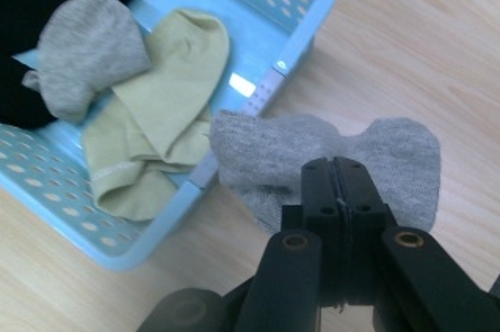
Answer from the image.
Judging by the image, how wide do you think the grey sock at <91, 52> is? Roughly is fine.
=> Roughly 9 centimeters.
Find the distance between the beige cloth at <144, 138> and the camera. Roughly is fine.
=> About 26 centimeters from the camera.
